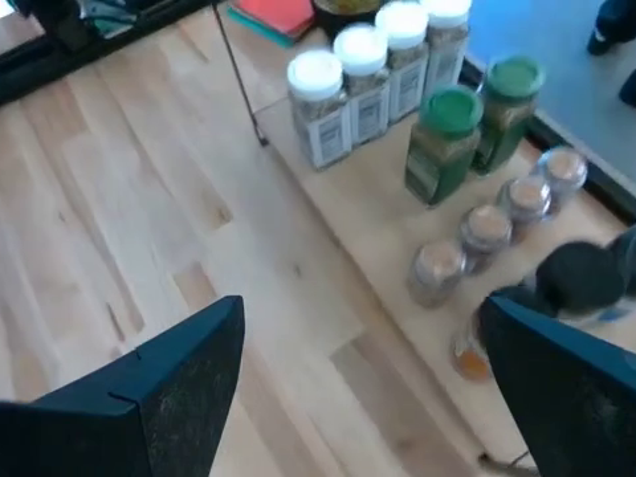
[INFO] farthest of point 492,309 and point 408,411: point 408,411
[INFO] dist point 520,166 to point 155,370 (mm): 420
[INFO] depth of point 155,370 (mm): 67
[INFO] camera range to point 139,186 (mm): 498
